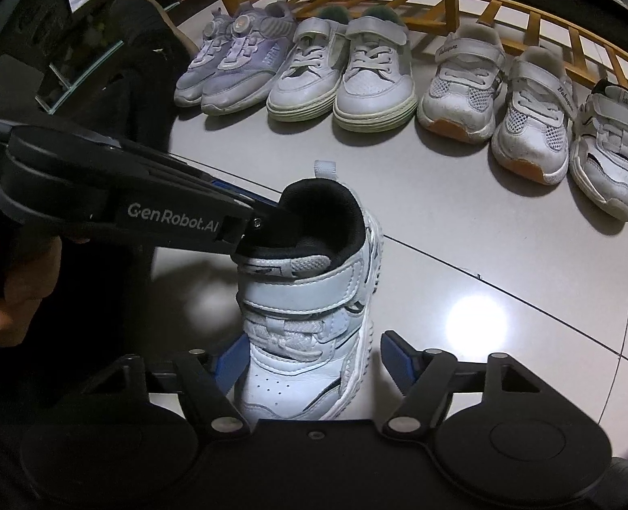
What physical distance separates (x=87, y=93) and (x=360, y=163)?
0.952 metres

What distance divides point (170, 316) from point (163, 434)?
21.3cm

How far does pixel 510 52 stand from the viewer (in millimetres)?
228

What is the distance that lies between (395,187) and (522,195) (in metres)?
0.109

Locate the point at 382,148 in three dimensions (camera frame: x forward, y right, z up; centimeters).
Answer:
(25.6, 6.1, 9.6)

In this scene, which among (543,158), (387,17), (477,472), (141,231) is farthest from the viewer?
(387,17)

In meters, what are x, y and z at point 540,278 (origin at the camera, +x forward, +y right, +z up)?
(0.172, 0.162, -0.016)

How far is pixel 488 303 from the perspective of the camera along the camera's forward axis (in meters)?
0.178

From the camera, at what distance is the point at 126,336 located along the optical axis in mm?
242

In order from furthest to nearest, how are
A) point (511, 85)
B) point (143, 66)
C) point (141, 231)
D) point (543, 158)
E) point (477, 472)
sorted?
point (143, 66), point (511, 85), point (543, 158), point (141, 231), point (477, 472)

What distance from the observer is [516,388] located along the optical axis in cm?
7.1

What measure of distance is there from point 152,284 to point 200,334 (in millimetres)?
81

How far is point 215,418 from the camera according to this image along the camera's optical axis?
5.7 centimetres

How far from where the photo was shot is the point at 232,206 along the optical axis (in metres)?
0.098

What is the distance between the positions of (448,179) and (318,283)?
0.158 m

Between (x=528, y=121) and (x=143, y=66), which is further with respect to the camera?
(x=143, y=66)

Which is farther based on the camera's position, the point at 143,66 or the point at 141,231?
the point at 143,66

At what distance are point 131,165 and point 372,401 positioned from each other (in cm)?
17.8

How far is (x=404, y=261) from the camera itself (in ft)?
0.678

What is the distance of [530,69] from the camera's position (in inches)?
6.56

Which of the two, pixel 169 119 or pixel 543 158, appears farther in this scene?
pixel 169 119

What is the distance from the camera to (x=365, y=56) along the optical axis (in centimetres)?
24.4

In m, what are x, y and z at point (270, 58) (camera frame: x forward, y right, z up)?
(0.320, -0.054, 0.248)
